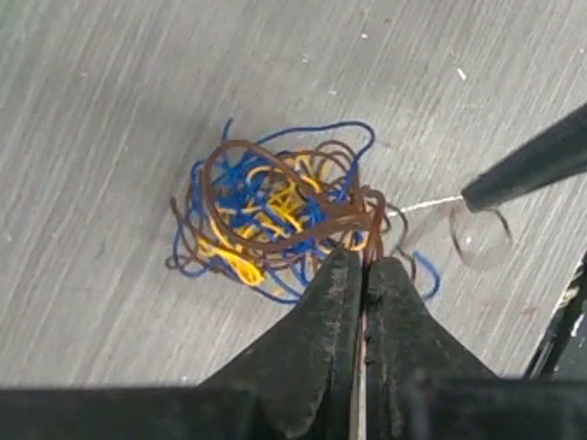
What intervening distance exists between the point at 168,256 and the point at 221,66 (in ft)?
0.343

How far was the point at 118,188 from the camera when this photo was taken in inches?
15.77

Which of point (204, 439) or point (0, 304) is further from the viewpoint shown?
point (0, 304)

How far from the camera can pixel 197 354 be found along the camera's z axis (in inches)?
16.50

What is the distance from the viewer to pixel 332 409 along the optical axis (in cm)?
7.7

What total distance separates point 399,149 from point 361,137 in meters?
0.022

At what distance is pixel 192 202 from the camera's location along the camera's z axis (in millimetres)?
404

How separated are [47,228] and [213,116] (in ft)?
0.338

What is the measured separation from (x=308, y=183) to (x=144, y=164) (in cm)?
8.6

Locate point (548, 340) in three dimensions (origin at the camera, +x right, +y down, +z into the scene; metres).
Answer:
(0.152, 0.071, 0.434)

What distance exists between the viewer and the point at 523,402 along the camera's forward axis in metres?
0.034

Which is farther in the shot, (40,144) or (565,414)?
(40,144)

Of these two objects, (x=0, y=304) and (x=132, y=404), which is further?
(x=0, y=304)

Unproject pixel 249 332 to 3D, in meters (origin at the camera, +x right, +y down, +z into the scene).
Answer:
(-0.022, 0.061, 0.419)

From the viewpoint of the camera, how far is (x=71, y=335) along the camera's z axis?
41.2cm

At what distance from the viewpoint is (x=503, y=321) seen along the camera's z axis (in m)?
0.429

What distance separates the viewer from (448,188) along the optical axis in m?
0.413

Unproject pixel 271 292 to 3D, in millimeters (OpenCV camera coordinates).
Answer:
(-10, 39, 416)

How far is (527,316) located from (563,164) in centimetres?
30.5

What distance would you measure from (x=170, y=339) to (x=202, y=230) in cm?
6.2

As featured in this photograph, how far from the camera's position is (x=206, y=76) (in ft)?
1.290
